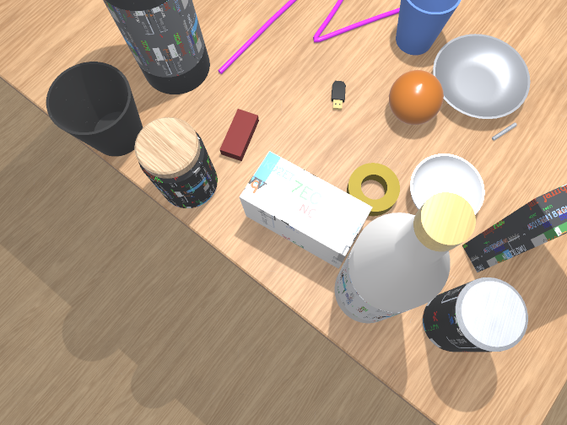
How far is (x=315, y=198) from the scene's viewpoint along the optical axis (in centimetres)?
49.1

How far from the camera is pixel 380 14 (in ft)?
2.094

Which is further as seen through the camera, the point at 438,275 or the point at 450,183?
the point at 450,183

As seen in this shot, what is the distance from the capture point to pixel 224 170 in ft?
1.912

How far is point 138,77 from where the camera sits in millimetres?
625

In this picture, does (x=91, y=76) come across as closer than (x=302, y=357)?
Yes

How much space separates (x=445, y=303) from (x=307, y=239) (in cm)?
15.4

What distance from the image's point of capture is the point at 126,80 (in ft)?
1.716

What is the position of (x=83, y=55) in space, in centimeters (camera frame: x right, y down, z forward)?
(-26.7, -21.0, 63.6)

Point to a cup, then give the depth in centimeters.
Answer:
[95, 107], 58.6 centimeters

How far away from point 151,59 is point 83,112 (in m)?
0.110

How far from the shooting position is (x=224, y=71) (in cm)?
62.0

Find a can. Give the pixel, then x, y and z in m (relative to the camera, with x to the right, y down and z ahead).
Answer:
(477, 317), at (0.173, 0.094, 0.404)

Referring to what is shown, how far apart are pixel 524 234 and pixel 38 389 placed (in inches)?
52.78

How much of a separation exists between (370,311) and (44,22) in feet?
1.924

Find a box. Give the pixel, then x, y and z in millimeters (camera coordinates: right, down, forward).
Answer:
[554,215], at (225, 3, 371)

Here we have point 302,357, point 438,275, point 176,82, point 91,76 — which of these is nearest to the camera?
point 438,275

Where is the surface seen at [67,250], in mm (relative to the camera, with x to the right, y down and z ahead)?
(-639, 114, 1415)

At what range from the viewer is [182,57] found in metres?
0.553

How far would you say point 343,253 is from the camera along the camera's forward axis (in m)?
0.473
